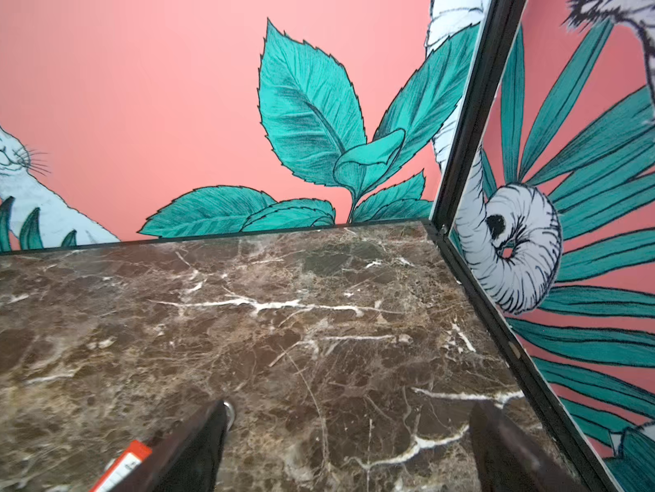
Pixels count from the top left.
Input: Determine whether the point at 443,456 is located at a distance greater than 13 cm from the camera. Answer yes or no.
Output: yes
